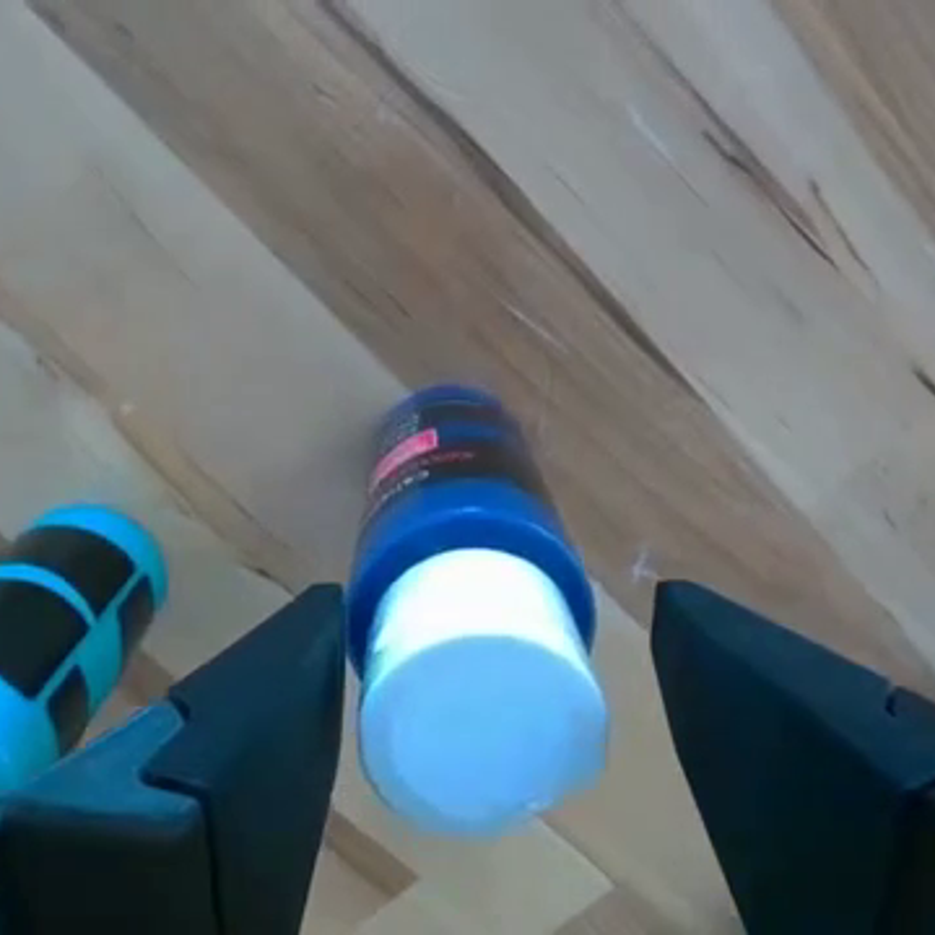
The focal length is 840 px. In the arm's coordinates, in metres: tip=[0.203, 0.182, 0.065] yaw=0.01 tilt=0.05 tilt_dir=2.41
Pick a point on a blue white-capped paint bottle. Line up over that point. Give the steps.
Blue white-capped paint bottle: pixel (473, 611)
Going straight down, the gripper lands at: (515, 611)
Error right in the picture ≈ -0.006 m
Error up in the picture ≈ 0.010 m
Picture right, in the arm's axes = (cos(yaw), sin(yaw)) = (cos(0.01), sin(0.01)) = (1.000, 0.010)
Picture up, in the arm's axes = (-sin(yaw), cos(yaw)) = (-0.010, 1.000)
Move = error right × picture right + error up × picture up = -0.006 × (1.000, 0.010) + 0.010 × (-0.010, 1.000) = (-0.006, 0.010) m
New position = tip + move = (0.203, 0.182) + (-0.006, 0.010) = (0.197, 0.192) m
Length of the move = √((-0.006)² + 0.010²) = 0.012 m
Lined up to begin with (within 0.02 m)? 0.012 < 0.02, so yes
